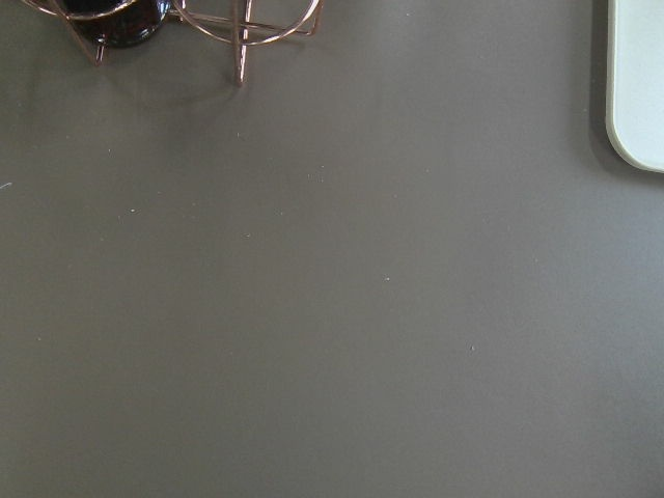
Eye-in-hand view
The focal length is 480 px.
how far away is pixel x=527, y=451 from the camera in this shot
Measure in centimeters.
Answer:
32.6 centimeters
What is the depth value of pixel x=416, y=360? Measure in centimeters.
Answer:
32.1 centimeters
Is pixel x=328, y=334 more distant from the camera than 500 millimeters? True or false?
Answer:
false
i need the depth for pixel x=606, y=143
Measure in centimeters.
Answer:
36.3 centimeters
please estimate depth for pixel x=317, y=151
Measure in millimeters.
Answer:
325 millimeters
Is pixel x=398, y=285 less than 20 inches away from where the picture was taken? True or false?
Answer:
true
